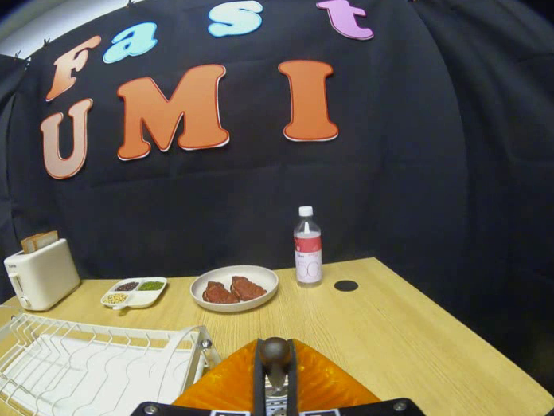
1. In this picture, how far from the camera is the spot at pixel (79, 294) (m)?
0.49 m.
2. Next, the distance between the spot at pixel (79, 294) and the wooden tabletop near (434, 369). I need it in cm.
The distance is about 77 cm.
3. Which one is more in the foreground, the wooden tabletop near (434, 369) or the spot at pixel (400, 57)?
That would be the wooden tabletop near (434, 369).
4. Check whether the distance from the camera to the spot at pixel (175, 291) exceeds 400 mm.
Yep.
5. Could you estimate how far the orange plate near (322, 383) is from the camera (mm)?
It's about 83 mm away.
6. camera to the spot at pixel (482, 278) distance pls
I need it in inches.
Around 24 in.
